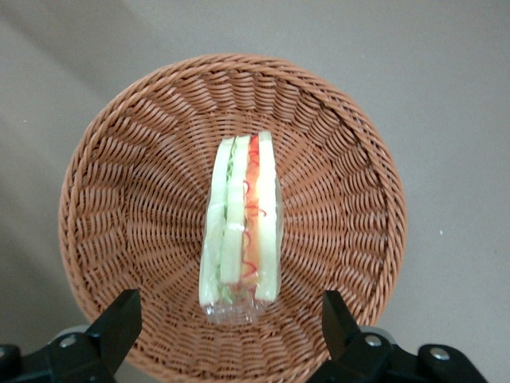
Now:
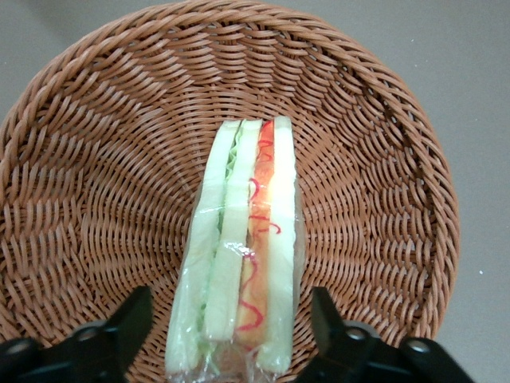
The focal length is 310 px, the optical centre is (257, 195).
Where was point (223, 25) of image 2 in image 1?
[213, 73]
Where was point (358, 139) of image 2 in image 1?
[325, 140]
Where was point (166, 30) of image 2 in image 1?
[173, 82]
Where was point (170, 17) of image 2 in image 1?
[175, 74]
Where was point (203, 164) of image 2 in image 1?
[210, 173]
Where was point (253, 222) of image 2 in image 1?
[247, 210]
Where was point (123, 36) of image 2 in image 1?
[145, 91]
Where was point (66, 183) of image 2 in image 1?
[113, 198]
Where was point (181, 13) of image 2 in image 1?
[182, 70]
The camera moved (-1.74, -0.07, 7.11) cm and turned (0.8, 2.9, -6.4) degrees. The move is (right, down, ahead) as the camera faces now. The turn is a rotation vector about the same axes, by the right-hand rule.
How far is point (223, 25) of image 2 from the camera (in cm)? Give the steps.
Same point in image 1: (213, 73)
Lens distortion: small
Without the rotation = (213, 73) rotated by (-0.8, -2.9, 6.4) degrees = (211, 72)
Shift in y = 72 - 25 = 47 px
Pixels from centre = 72 - 195 = -123 px
Depth = (focal length * move down - pixels from centre * move ahead) / shift = (310 * (-0.07) - (-123) * 7.11) / 47 = (-21.7 - (-874.53)) / 47 = 852.83 / 47 = 18.1 cm
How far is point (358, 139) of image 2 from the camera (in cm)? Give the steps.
Same point in image 1: (325, 140)
Lens distortion: small
Without the rotation = (325, 140) rotated by (-0.8, -2.9, 6.4) degrees = (314, 152)
Shift in x = 314 - 358 = -44 px
Pixels from centre = 314 - 257 = 57 px
Depth = (focal length * move right - pixels from centre * move ahead) / shift = (310 * (-1.74) - 57 * 7.11) / (-44) = (-539.4 - 405.27) / (-44) = -944.67 / (-44) = 21.5 cm
